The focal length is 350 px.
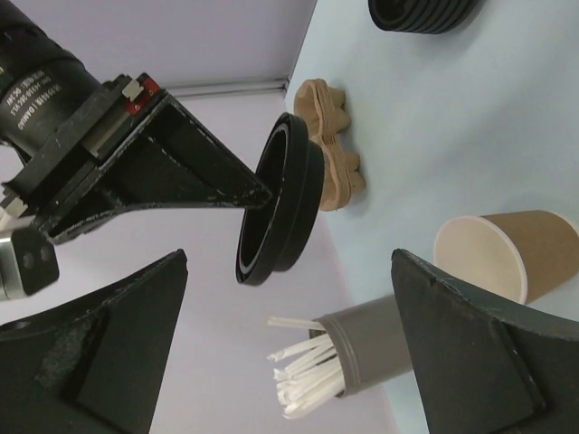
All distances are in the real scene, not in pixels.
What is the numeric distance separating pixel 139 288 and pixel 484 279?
31.0 cm

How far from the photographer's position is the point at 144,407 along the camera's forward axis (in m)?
0.11

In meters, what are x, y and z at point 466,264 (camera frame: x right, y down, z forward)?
(0.161, 0.041, 0.325)

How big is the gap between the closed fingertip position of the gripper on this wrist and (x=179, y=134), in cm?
9.9

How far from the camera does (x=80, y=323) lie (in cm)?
7.9

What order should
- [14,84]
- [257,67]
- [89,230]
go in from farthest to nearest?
[257,67] > [89,230] > [14,84]

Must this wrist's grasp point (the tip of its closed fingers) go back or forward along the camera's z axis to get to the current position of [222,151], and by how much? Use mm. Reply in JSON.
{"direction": "forward", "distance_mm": 52}

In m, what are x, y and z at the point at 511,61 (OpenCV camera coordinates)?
(0.194, -0.141, 0.310)

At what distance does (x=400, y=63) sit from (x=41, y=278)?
1.436 feet

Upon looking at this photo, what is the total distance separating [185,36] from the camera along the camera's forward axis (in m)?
0.69

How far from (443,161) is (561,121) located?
0.13 m

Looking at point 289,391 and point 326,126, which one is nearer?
point 289,391

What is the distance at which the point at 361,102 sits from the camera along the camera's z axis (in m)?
0.54

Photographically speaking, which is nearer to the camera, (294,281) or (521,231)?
(521,231)

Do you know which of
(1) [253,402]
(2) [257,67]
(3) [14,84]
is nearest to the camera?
(3) [14,84]

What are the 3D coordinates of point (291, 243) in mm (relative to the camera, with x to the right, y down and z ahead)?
(0, 10, 149)

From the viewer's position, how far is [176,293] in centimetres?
13.7

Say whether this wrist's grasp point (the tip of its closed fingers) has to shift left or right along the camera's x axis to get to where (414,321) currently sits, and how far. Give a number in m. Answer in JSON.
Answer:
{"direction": "right", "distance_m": 0.045}

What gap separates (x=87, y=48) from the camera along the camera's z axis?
0.66 metres

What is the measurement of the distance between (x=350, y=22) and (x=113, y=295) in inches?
21.65

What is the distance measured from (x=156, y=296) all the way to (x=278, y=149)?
119mm

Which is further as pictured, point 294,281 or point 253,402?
point 294,281

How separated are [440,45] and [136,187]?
1.155ft

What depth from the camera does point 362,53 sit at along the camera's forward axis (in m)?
0.51

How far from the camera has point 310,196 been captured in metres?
0.15

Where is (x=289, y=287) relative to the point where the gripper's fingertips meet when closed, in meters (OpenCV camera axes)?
(-0.005, 0.121, 0.568)

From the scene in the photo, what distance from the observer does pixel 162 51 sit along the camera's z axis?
710 millimetres
